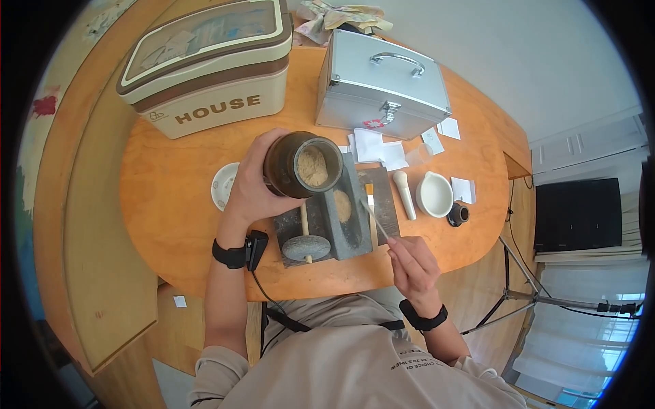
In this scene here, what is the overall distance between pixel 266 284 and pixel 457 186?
50.7 cm

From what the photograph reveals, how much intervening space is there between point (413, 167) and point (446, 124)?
20.6cm

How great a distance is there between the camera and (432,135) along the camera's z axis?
1.593 ft

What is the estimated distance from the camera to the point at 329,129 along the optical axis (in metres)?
0.419

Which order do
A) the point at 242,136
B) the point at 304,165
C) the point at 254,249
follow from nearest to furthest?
the point at 304,165
the point at 254,249
the point at 242,136

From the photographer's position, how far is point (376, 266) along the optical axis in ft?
1.422

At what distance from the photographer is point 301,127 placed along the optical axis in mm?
411

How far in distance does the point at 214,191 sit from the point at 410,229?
0.414 m

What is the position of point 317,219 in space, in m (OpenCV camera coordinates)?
(-0.030, 0.020, 0.363)

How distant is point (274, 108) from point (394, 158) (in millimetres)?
276

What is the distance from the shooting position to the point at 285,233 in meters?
0.345

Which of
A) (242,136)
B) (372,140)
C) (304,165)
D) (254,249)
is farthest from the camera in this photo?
(372,140)

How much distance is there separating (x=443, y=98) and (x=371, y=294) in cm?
49.8

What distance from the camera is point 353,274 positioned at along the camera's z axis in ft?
1.356

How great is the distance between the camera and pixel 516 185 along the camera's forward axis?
1.581m

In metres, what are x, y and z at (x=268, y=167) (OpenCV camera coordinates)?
(-0.077, -0.047, 0.232)

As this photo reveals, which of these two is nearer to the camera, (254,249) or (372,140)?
(254,249)

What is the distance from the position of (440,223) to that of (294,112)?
1.391ft

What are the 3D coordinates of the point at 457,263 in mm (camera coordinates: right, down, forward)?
(323, 146, 472)

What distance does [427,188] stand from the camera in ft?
1.381

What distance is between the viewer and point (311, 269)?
1.283 ft

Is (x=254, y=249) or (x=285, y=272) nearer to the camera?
(x=254, y=249)
